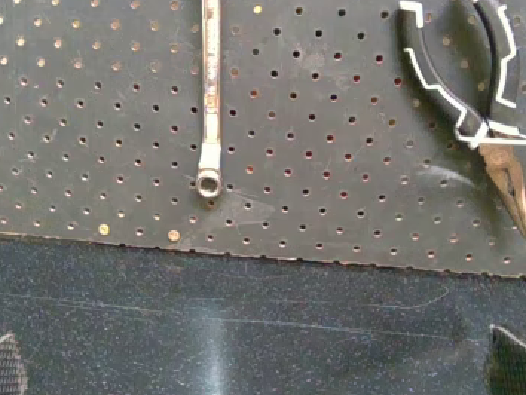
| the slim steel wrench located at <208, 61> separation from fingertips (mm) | 235 |
